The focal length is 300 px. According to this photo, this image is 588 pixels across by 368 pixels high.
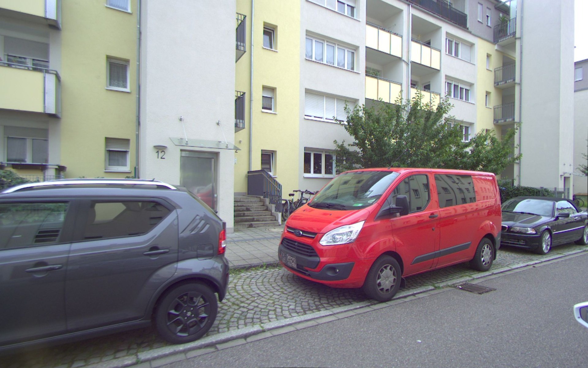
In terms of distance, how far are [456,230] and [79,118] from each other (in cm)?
1156

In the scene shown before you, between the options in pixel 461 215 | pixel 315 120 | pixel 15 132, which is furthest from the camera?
pixel 315 120

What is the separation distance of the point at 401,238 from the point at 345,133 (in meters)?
11.9

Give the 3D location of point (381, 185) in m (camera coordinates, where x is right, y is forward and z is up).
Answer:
(1.27, 4.48, 0.00)

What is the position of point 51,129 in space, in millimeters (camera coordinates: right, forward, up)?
(-7901, 9747, 1752)

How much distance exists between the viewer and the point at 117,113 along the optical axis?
10665 mm

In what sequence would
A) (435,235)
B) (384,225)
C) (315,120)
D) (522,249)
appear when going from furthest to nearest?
1. (315,120)
2. (522,249)
3. (435,235)
4. (384,225)

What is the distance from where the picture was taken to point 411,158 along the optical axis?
11.7 metres

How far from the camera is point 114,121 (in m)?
10.6

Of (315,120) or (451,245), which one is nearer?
(451,245)

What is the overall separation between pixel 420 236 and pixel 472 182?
77.9 inches

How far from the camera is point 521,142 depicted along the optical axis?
21.5 m

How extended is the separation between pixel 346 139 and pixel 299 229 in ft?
39.7

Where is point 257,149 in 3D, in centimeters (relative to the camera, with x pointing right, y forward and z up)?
(-171, 1337, 158)

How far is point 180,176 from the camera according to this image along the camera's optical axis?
8.25 metres

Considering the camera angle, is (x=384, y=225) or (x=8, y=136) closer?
(x=384, y=225)

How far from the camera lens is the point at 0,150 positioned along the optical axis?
9617 mm

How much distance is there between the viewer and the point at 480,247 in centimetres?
586

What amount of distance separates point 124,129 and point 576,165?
1725 inches

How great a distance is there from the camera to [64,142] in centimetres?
991

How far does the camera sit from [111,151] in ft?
35.9

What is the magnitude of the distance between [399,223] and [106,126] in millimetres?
10437

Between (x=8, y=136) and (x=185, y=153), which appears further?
(x=8, y=136)
